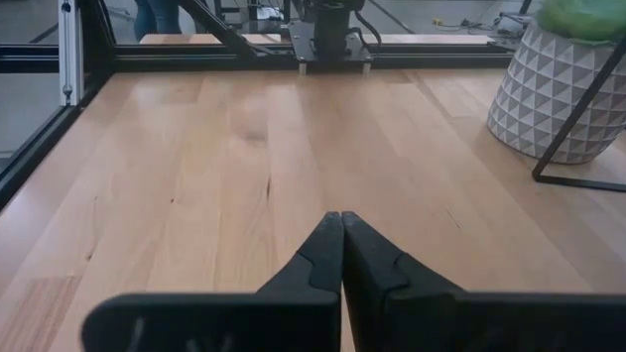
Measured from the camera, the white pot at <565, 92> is 31.5 centimeters away.
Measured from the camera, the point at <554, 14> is 30.5 centimeters away.
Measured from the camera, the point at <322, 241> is 8.0 centimeters away.
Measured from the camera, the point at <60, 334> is 19.9 centimeters away.
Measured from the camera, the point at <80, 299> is 21.7 centimeters away.
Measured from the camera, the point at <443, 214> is 29.5 centimeters away.
